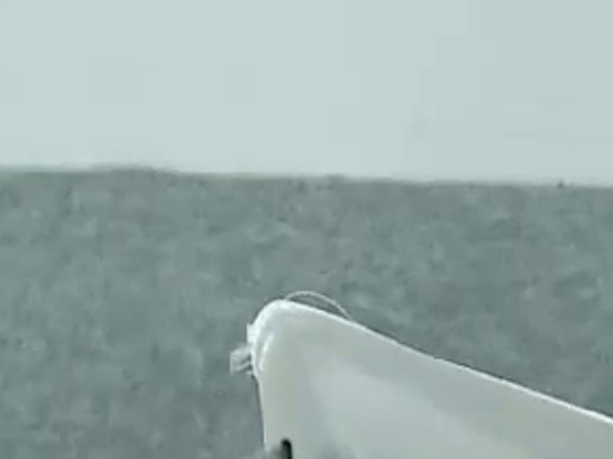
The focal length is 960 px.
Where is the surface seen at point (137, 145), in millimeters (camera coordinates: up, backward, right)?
(49, -584, -99)

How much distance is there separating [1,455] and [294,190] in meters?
0.220

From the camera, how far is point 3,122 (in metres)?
0.578

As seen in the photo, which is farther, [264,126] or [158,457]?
[264,126]

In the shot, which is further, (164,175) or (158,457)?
(164,175)

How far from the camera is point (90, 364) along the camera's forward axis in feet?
1.352

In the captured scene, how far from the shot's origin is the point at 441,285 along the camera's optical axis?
456 millimetres

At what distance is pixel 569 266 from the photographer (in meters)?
0.467

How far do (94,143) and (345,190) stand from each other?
0.157 metres

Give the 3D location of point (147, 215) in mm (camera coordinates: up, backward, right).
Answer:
(7, -510, -82)

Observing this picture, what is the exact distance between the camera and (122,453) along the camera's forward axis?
368 millimetres

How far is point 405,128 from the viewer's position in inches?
22.51

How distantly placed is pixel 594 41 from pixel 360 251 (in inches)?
7.38

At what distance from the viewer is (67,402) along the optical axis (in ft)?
1.291

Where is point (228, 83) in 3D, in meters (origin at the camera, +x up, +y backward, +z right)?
(0.082, -0.561, -0.043)

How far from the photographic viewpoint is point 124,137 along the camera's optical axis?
0.581 meters

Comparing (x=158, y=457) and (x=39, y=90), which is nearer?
(x=158, y=457)

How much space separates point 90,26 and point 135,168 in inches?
3.11

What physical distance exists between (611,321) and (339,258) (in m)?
0.136

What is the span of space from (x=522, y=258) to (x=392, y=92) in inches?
5.47

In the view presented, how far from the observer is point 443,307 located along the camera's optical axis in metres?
0.441
